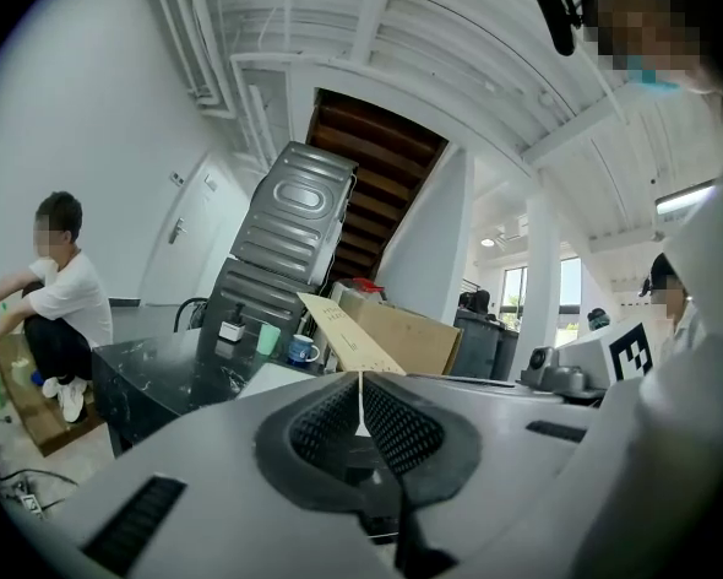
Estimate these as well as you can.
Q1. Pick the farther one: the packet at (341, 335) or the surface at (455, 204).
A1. The surface at (455, 204).

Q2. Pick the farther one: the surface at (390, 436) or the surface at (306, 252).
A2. The surface at (306, 252).

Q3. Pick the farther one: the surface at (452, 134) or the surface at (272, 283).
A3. The surface at (452, 134).

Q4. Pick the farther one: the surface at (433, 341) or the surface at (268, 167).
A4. The surface at (268, 167).

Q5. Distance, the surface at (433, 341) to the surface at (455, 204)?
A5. Around 1.078 meters.

